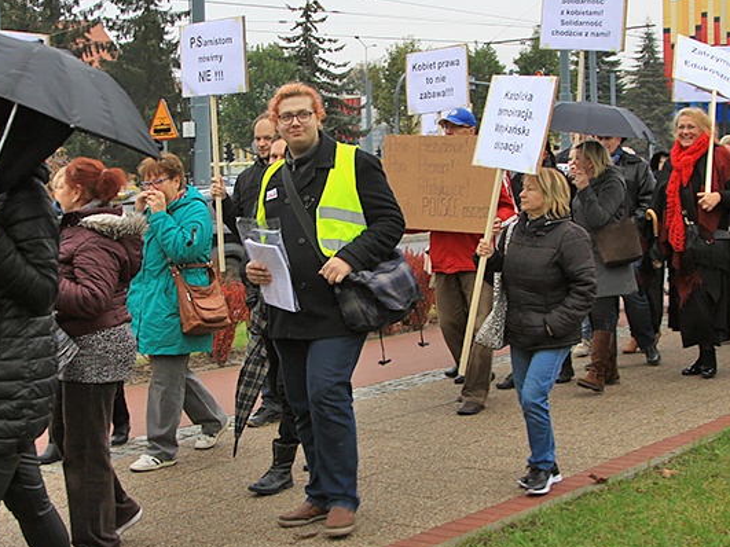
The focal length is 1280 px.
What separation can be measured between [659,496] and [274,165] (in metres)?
2.67

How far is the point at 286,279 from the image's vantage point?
5.92 m

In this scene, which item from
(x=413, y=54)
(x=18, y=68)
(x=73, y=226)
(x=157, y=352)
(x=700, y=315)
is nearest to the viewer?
(x=18, y=68)

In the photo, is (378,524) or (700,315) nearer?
(378,524)

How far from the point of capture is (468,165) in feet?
33.2

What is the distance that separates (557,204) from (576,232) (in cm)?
25

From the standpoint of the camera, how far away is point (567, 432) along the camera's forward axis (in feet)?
27.3

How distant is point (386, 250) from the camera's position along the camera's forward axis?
19.7ft

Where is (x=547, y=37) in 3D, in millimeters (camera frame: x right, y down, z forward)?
(1865, -2406, 13046)

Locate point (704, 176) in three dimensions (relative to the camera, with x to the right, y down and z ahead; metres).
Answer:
(2.84, -0.81, 10.76)

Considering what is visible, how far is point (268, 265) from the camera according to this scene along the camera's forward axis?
6.03m

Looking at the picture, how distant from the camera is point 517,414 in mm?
8988

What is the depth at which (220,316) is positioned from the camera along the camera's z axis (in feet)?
25.6

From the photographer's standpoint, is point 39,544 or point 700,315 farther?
point 700,315

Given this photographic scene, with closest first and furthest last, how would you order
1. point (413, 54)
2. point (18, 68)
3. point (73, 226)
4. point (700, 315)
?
point (18, 68) < point (73, 226) < point (700, 315) < point (413, 54)

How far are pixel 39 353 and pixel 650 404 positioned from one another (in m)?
5.90

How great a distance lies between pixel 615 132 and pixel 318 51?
49719mm

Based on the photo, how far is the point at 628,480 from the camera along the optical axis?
6.82 m

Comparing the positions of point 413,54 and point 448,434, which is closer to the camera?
point 448,434

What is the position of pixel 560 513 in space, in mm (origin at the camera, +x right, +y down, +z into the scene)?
(936, 1151, 6174)

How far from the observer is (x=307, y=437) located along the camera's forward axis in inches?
254

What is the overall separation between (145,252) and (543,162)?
8.98 ft

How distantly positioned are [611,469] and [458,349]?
3.01 metres
